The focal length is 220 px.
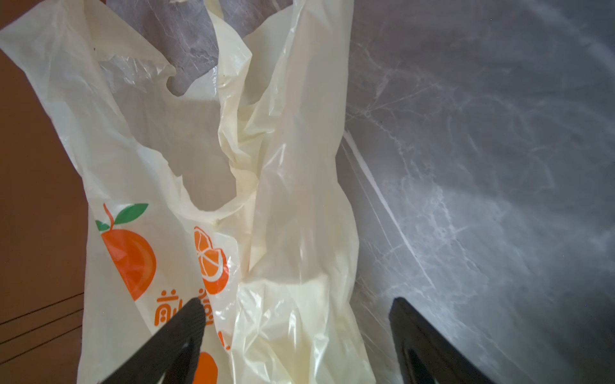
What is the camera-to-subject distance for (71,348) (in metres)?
0.452

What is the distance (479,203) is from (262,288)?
0.140m

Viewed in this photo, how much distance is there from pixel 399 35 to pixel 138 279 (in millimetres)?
270

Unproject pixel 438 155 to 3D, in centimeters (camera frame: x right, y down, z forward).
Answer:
(9.3, -1.9, 14.4)

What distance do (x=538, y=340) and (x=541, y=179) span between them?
89 millimetres

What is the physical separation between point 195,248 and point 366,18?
0.219 m

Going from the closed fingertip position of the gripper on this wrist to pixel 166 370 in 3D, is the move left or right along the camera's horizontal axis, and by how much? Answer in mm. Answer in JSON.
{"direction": "left", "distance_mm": 41}

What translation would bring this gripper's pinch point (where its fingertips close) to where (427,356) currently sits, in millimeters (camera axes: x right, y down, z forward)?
(43, 2, -23)

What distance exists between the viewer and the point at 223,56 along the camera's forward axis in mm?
165

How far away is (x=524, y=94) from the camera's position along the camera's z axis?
12.3cm

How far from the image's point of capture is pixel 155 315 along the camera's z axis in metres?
0.179

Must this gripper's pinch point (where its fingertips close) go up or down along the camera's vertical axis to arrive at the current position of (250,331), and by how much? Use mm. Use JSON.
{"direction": "down", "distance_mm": 28}

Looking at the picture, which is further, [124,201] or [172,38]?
[172,38]

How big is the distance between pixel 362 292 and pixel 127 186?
21.7cm

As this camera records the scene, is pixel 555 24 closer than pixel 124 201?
Yes

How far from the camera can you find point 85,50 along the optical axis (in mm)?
185

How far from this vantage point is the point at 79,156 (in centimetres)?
17.8

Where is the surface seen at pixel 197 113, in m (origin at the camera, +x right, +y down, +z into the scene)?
(-0.119, -0.079, 0.250)

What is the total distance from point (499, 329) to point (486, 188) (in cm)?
8.3

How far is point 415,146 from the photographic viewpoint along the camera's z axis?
0.150 m

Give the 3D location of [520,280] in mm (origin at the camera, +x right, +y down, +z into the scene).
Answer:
(132, 53, 129)

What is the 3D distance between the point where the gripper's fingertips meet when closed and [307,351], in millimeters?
41

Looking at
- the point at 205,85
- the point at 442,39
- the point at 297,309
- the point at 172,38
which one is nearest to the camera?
the point at 297,309

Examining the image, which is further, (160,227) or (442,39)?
(160,227)

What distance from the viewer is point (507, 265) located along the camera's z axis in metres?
0.131

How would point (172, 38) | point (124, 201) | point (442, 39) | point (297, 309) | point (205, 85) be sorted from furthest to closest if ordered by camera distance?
point (172, 38)
point (205, 85)
point (124, 201)
point (442, 39)
point (297, 309)

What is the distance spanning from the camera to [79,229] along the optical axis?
0.410m
